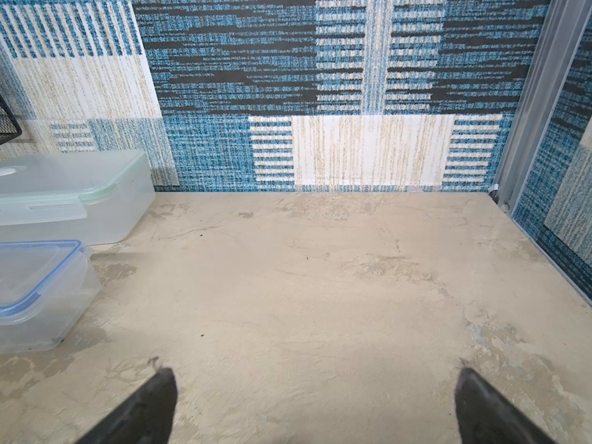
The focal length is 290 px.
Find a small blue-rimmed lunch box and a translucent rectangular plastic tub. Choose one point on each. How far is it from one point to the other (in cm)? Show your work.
Small blue-rimmed lunch box: at (4, 297), depth: about 22.0 cm
Translucent rectangular plastic tub: at (72, 195), depth: about 32.1 cm
Gap across the image: about 9.1 cm
Depth gap = 32.1 - 22.0 = 10.1 cm
Straight-line distance = sqrt(gap across the image^2 + depth gap^2) = sqrt(9.1^2 + 10.1^2) = 13.6 cm
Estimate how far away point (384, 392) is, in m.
0.217
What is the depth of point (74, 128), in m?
0.489
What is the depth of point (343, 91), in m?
0.440
